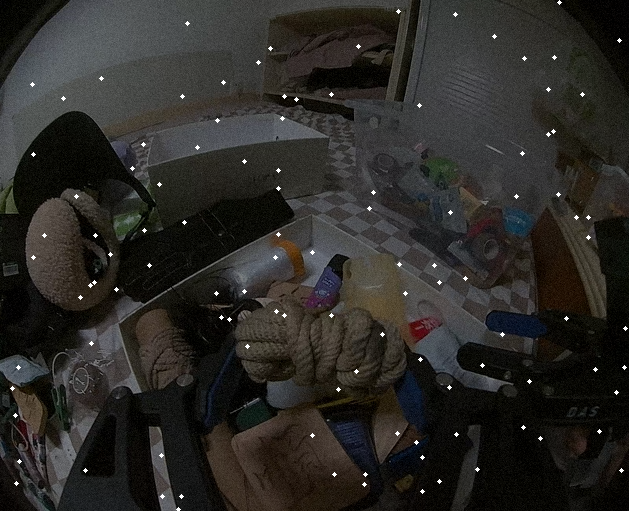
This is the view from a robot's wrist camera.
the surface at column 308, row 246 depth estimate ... 33.6 cm
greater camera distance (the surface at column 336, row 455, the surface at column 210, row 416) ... The surface at column 336, row 455
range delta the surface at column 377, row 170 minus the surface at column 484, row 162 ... 17.8 cm
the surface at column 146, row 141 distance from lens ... 67.0 cm
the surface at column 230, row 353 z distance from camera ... 9.0 cm
